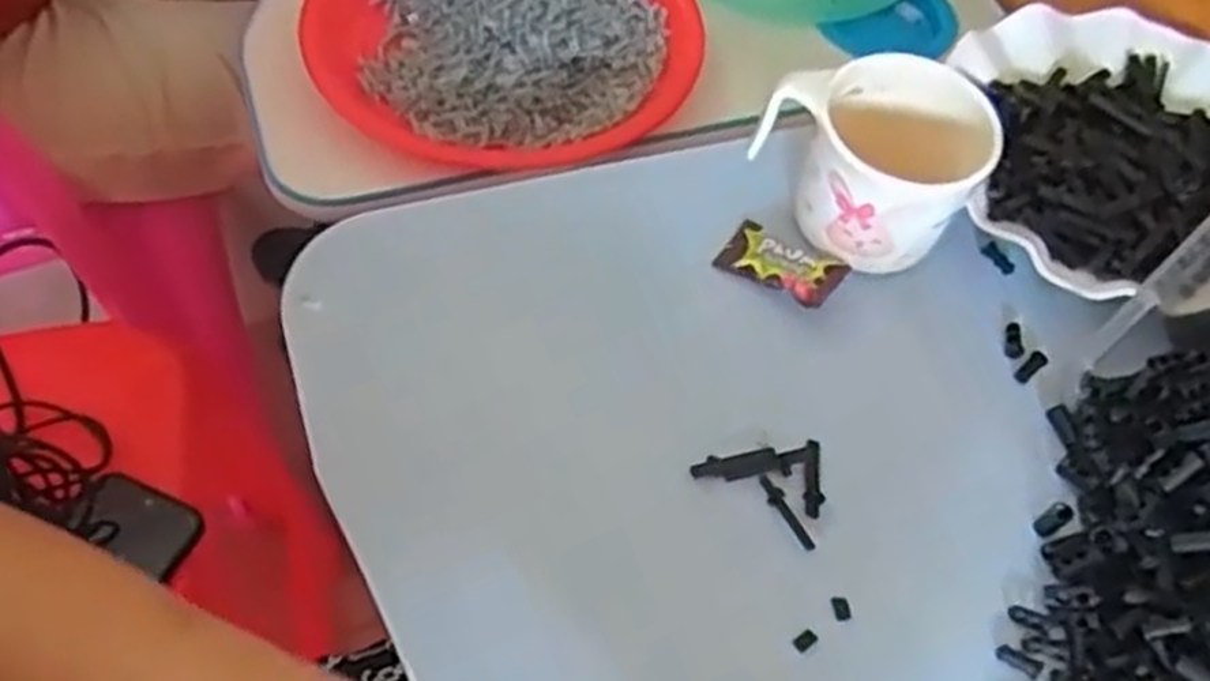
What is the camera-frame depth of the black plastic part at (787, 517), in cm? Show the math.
Edges: (762, 475), (808, 551)
Real size across the view ≈ 3.5 cm
Size in the image = sqrt((808 - 762)^2 + (551 - 475)^2) = 89 px
Focal length ≈ 1090 px
Depth = focal length * real size / size in the image = 1090 * 3.5 / 89 = 42.9 cm
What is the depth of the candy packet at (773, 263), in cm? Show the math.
Edges: (728, 240), (834, 290)
Real size across the view ≈ 5.2 cm
Size in the image = sqrt((834 - 728)^2 + (290 - 240)^2) = 117 px
Depth = focal length * real size / size in the image = 1090 * 5.2 / 117 = 48.4 cm
